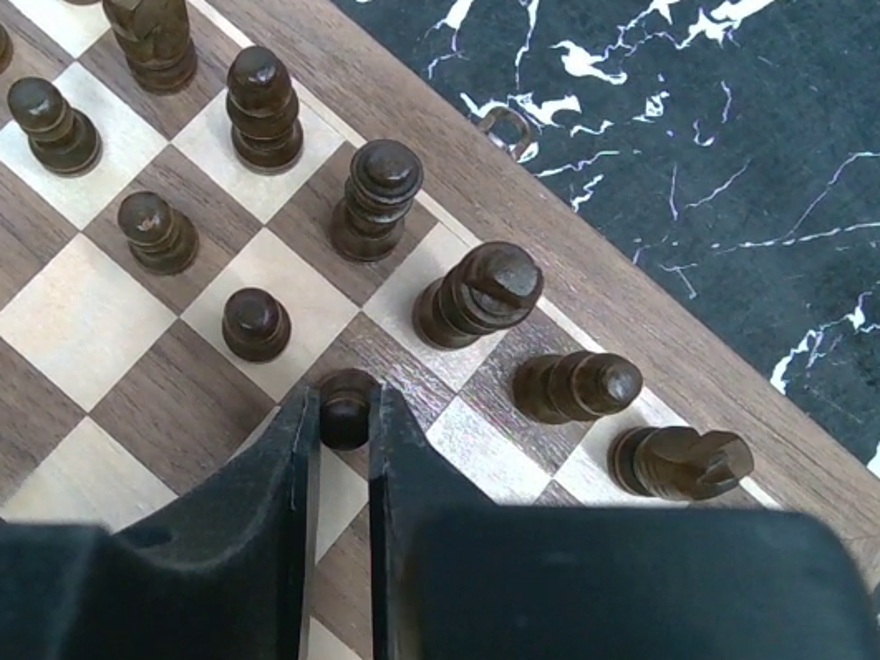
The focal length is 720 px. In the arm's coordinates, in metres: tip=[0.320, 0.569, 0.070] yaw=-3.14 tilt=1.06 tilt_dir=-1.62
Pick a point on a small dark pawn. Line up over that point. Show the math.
Small dark pawn: pixel (347, 397)
Spot straight below the gripper: (346, 404)
Gap right in the image ≈ 0.000 m
Gap up in the image ≈ 0.001 m
Image right, in the arm's axes = (cos(yaw), sin(yaw)) = (cos(-3.14), sin(-3.14)) = (-1.000, -0.002)
Image up, in the arm's axes = (-sin(yaw), cos(yaw)) = (0.002, -1.000)
Move = gap right × image right + gap up × image up = 0.000 × (-1.000, -0.002) + 0.001 × (0.002, -1.000) = (0.000, -0.001) m
Goal = tip + move = (0.320, 0.569) + (0.000, -0.001) = (0.320, 0.568) m
Length of the move = √(0.000² + (-0.001)²) = 0.001 m
Lined up before the move (within 0.02 m)? 0.001 < 0.02, so yes
